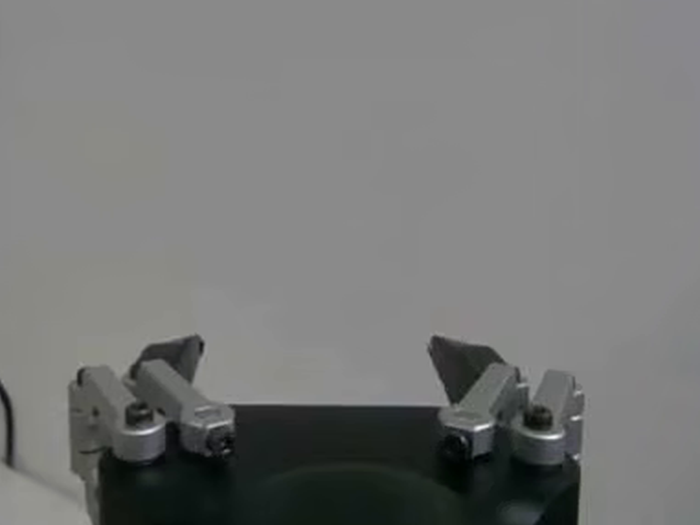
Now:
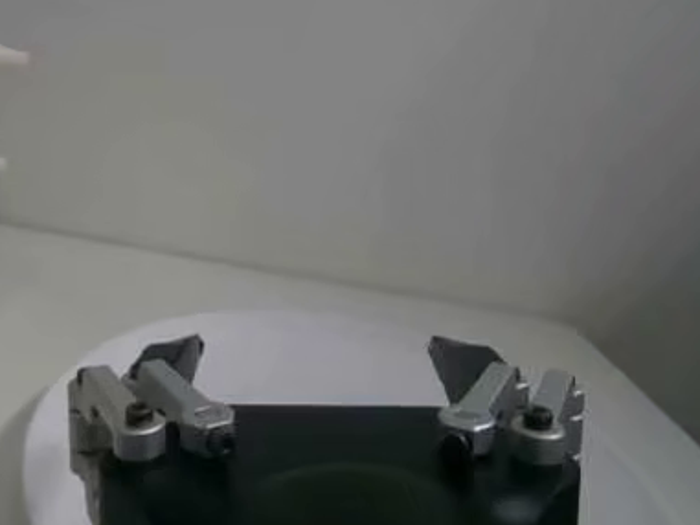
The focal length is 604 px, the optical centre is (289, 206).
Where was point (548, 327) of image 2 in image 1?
out of view
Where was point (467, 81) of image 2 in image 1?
[638, 444]
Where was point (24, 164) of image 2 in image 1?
[51, 415]
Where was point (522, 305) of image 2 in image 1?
out of view
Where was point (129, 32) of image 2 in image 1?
[168, 290]
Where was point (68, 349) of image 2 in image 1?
out of view
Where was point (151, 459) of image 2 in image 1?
on the gripper
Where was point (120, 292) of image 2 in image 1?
out of view
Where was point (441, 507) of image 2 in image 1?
on the gripper
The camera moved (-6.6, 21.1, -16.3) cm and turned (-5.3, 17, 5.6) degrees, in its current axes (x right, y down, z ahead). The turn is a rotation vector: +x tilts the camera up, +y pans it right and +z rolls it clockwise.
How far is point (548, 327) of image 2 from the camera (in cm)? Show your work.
In image 1: out of view, so can't triangulate
Depth ≈ 60.7 cm
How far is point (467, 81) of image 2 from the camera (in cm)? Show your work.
In image 1: (638, 444)
Lens distortion: small
Corrected for the turn = (638, 444) rotated by (5.3, -17, -5.6) degrees = (438, 337)
Parallax in y = 337 − 81 = 256 px
Pixels from centre = 337 − 206 = 131 px
Depth = (focal length × move down − pixels from centre × move ahead) ÷ parallax = (604 × 21.1 − 131 × (-16.3)) ÷ 256 = (12744.4 − (-2135.3)) ÷ 256 = 14879.7 ÷ 256 = 58.1 cm
